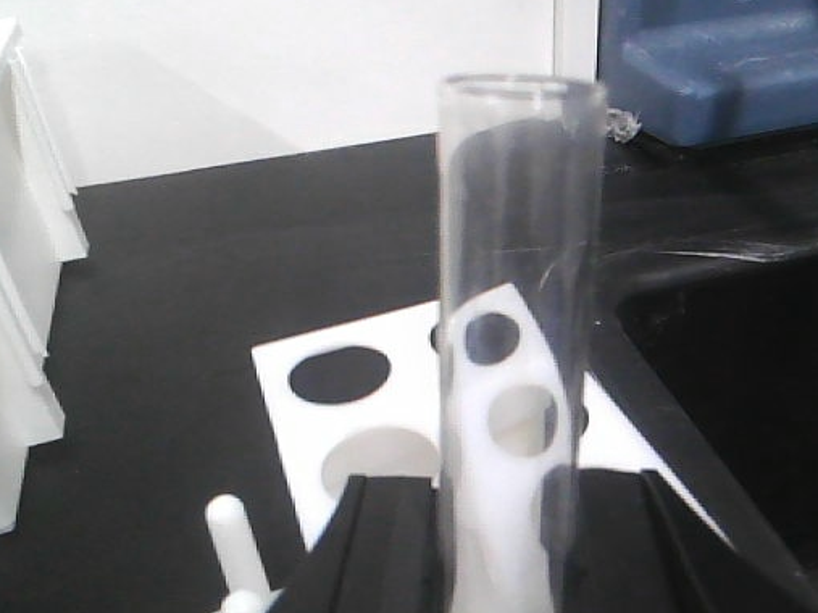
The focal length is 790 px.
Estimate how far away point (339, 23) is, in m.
0.482
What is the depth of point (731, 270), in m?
0.396
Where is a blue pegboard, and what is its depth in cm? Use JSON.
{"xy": [722, 49], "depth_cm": 50.6}
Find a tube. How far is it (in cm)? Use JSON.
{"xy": [521, 137], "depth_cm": 8.6}
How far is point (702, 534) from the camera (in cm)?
9.5
